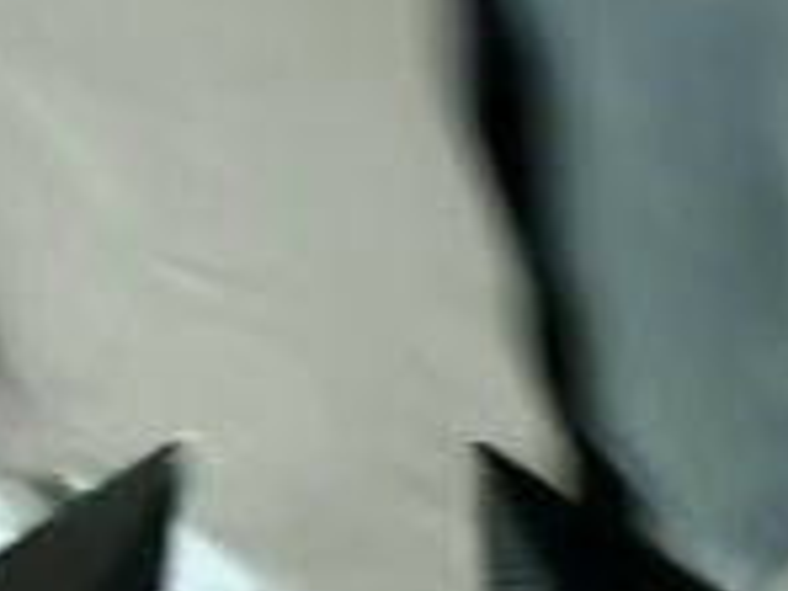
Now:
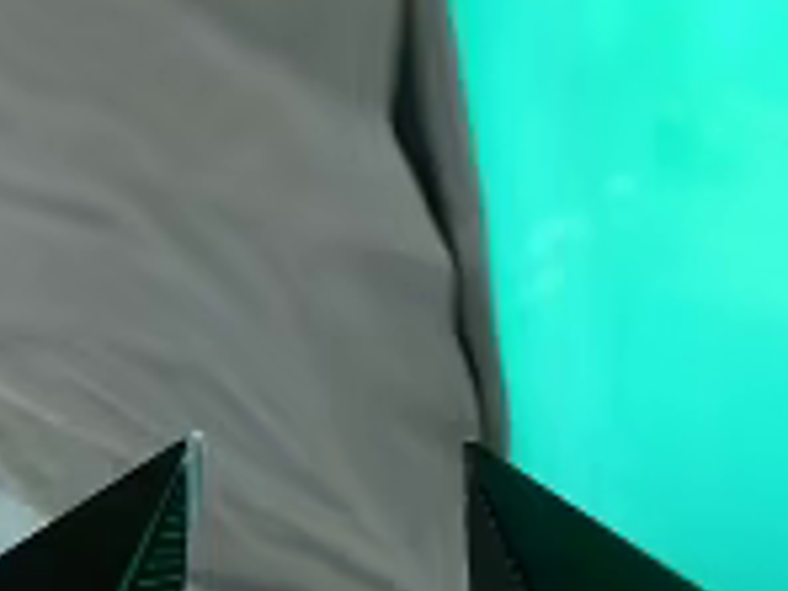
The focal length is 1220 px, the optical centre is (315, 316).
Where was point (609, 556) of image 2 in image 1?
on the gripper
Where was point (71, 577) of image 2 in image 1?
on the gripper
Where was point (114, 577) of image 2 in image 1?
on the gripper
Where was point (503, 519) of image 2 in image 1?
on the gripper
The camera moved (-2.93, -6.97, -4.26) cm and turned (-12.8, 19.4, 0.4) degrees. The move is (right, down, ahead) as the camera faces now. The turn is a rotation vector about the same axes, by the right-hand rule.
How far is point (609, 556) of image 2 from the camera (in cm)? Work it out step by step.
In image 1: it moves with the camera, so can't triangulate
Depth by eye ≈ 15.2 cm
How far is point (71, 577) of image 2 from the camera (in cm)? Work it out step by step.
In image 1: it moves with the camera, so can't triangulate
Depth by eye ≈ 14.4 cm
